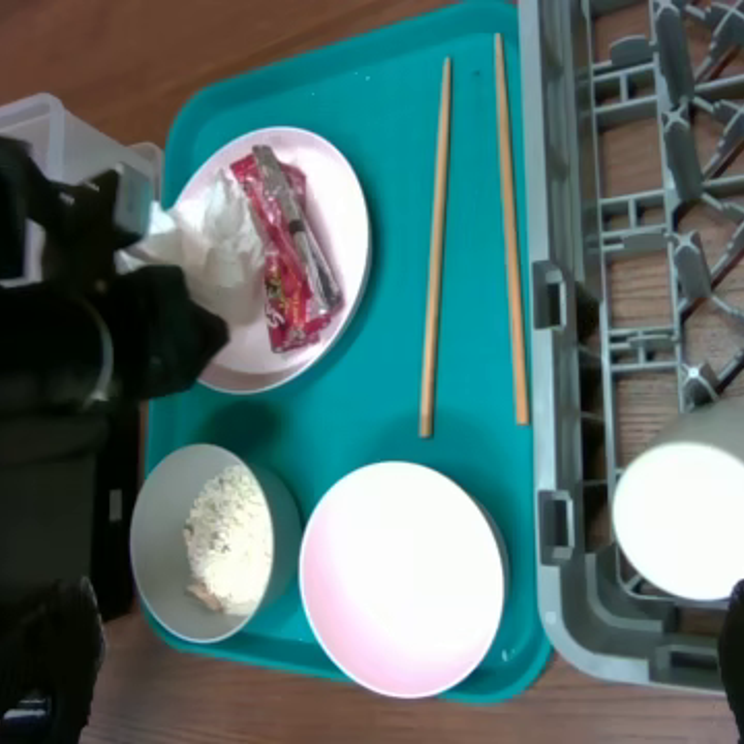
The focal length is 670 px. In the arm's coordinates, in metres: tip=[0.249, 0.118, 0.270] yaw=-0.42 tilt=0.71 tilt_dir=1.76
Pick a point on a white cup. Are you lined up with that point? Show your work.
White cup: pixel (724, 494)
Going straight down, the gripper lands at: (613, 520)
Error right in the picture ≈ 0.038 m
Error up in the picture ≈ 0.010 m
Picture right, in the arm's axes = (cos(yaw), sin(yaw)) = (cos(-0.42), sin(-0.42)) = (0.913, -0.408)
Picture up, in the arm's axes = (-sin(yaw), cos(yaw)) = (0.408, 0.913)
Move = error right · picture right + error up · picture up = 0.038 · (0.913, -0.408) + 0.010 · (0.408, 0.913) = (0.039, -0.006) m
Goal = tip + move = (0.249, 0.118) + (0.039, -0.006) = (0.288, 0.112) m
Length of the move = √(0.039² + (-0.006)²) = 0.039 m
Lined up (within 0.02 m)? 0.039 ≥ 0.02, so no
